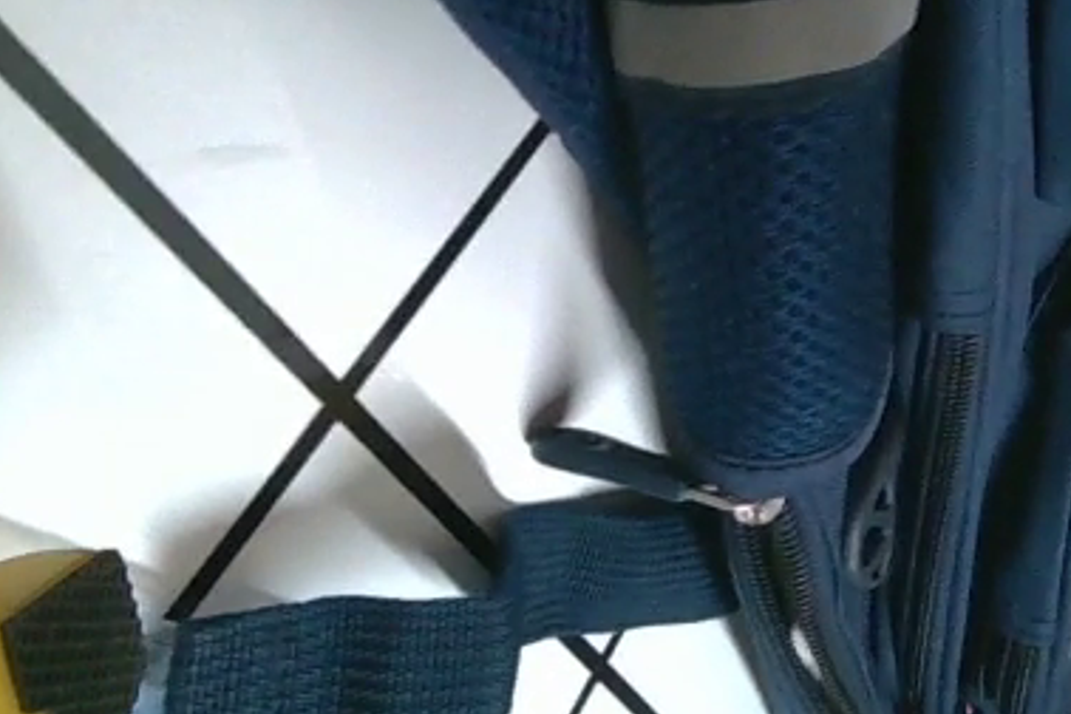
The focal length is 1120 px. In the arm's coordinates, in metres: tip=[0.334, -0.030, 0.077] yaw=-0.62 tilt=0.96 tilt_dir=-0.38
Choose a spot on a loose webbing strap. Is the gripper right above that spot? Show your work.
Loose webbing strap: pixel (417, 678)
Where the gripper would land: (160, 400)
Gap right in the picture ≈ 0.018 m
Gap up in the picture ≈ -0.041 m
Picture right, in the arm's axes = (cos(yaw), sin(yaw)) = (cos(-0.62), sin(-0.62)) = (0.814, -0.581)
Picture up, in the arm's axes = (-sin(yaw), cos(yaw)) = (0.581, 0.814)
Move = gap right × picture right + gap up × picture up = 0.018 × (0.814, -0.581) + (-0.041) × (0.581, 0.814) = (-0.009, -0.044) m
New position = tip + move = (0.334, -0.030) + (-0.009, -0.044) = (0.325, -0.074) m
Distance to move = √((-0.009)² + (-0.044)²) = 0.045 m
Lined up (within 0.02 m)? 0.045 ≥ 0.02, so no
